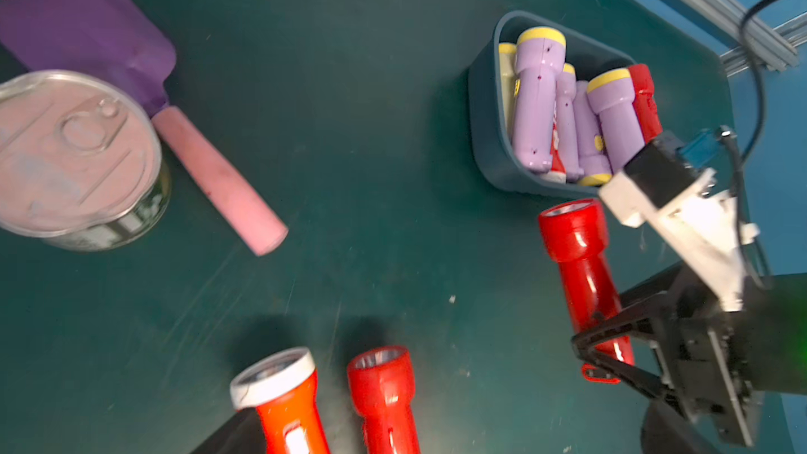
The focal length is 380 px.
[request] From the camera's view, if a tape measure were pulled out from the red-bodied flashlight located at <643, 98> to reach the gripper, which way would it extend, right or left?
[reply] left
[request] If someone blew on the red-bodied flashlight located at <643, 98> from the side facing away from the middle of the photo, which way would it drift in the image, right or left?
[reply] left
[request] When handing tools across in bottom-to-top image order, which of the purple scoop located at <88, 28> or the metal can located at <48, 158> passes over last?
[reply] the purple scoop
[request] A stop to keep the purple scoop located at <88, 28> from being dragged toward the gripper should go on which side of the purple scoop located at <88, 28>, right or left, in the camera's view?
[reply] right
[request] A scan reads the image's pixels row by row starting from the bottom. Which does it reach first, the metal can located at <48, 158> or the purple scoop located at <88, 28>?
[reply] the metal can
